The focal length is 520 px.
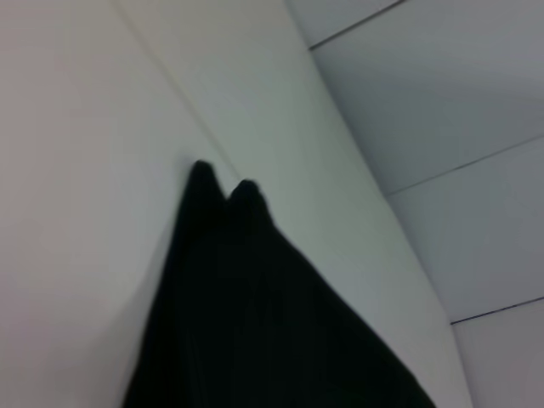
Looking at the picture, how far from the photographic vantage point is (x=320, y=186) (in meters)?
0.611

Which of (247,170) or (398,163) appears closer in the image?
(247,170)

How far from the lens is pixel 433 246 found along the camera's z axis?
3.685 ft

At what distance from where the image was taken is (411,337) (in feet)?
2.505

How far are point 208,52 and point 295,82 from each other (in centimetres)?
28.7

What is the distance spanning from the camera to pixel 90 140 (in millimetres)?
240

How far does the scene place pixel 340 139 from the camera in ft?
2.795

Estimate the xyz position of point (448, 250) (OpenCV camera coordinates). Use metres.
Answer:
(0.392, 0.094, 1.122)

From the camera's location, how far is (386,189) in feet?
3.549

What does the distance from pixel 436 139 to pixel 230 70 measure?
64.4 centimetres

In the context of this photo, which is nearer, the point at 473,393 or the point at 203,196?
the point at 203,196

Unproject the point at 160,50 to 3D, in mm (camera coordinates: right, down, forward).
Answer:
(-71, -104, 347)

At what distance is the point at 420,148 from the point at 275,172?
0.620 metres

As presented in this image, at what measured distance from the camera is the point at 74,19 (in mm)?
267

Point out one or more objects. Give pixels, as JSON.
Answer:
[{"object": "shirt", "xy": [272, 323]}]

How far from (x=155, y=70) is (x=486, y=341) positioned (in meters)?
1.045

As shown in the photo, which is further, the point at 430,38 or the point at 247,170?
the point at 430,38

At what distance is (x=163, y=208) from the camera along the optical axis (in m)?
0.275
